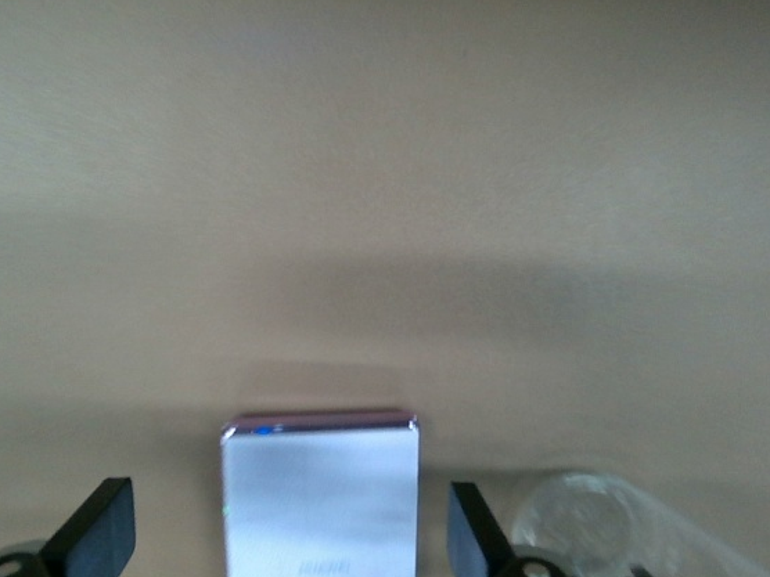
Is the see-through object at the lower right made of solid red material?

No, the object at the lower right is clear and colourless.

how much up/down does the arm need to go, in the gripper's frame, to face the spot at column 319, row 519 straight on

Down 34 mm

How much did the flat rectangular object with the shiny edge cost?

I can't tell what it cost from the photo.

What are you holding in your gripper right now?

Nothing; my gripper's fingers are open and don't appear to be gripping anything.

